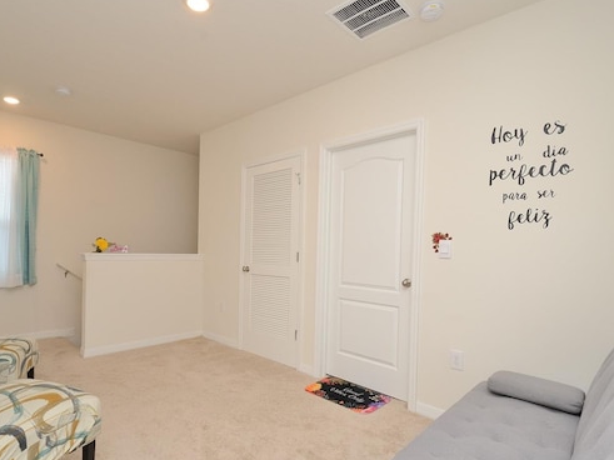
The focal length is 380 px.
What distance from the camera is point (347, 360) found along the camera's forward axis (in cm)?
313

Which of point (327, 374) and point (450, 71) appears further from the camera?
point (327, 374)

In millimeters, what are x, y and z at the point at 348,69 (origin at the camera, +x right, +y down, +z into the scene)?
(310, -1247, 2990)

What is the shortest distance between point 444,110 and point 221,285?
2893 mm

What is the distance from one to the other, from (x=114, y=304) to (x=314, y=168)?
2.46 meters

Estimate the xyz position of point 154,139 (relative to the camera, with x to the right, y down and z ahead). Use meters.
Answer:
(-2.04, -1.21, 4.89)

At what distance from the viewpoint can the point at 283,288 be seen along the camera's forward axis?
142 inches

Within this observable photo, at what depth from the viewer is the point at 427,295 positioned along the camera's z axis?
8.50 ft

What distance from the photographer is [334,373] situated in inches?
126

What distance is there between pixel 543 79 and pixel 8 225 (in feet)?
16.0

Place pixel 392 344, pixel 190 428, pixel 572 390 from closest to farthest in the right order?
pixel 572 390, pixel 190 428, pixel 392 344

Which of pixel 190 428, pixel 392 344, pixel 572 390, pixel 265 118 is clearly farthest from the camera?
pixel 265 118

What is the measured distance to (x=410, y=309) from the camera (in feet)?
8.87

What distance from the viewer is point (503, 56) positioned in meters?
2.37

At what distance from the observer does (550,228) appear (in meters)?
2.18

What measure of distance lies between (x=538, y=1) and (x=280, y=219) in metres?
2.39

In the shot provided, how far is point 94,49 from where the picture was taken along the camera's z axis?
2595 mm

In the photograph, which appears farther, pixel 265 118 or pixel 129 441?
pixel 265 118

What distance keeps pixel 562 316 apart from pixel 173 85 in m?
3.25

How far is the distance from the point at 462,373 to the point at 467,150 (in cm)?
140

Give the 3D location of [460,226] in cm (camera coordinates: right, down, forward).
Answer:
(96, -2, 247)

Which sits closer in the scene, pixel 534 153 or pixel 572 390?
pixel 572 390

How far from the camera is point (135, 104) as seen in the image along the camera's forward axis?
3644mm
